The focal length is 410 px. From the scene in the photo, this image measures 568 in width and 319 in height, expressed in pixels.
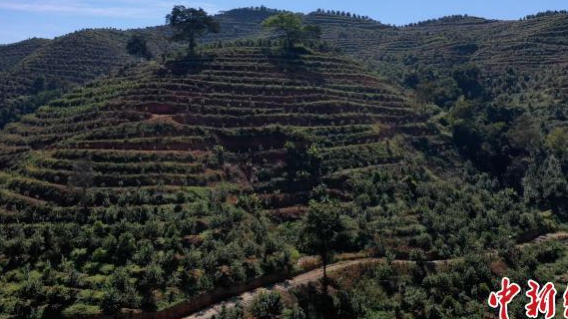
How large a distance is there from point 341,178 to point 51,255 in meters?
34.3

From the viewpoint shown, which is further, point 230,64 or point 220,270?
point 230,64

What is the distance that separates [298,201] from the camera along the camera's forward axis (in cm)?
5059

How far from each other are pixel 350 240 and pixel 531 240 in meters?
23.3

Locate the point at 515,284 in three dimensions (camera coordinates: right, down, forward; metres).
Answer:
(20.95, 11.34, 38.07)

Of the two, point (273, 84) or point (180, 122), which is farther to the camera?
point (273, 84)

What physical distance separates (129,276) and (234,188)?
18743mm

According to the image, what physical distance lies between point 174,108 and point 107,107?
10215 millimetres

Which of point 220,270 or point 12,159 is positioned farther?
point 12,159

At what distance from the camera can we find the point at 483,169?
68060 millimetres

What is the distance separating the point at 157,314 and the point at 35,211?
2079cm

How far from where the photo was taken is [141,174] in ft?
155

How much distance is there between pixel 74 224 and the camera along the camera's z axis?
130ft

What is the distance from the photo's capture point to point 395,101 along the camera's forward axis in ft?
255

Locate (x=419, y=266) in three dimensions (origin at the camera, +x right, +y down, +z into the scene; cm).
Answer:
(1335, 1057, 4099)

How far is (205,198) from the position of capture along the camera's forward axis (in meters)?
46.1

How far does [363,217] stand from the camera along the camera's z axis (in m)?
47.0

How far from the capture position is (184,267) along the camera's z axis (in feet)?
115

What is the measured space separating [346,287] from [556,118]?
211 ft

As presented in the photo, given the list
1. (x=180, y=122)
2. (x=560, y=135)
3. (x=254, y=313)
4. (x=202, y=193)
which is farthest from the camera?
(x=560, y=135)

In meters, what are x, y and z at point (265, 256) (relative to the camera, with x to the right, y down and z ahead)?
(-1.80, 9.08, 38.16)

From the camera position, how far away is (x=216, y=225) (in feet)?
134

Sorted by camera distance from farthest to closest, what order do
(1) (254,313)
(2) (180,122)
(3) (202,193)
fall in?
(2) (180,122) > (3) (202,193) > (1) (254,313)
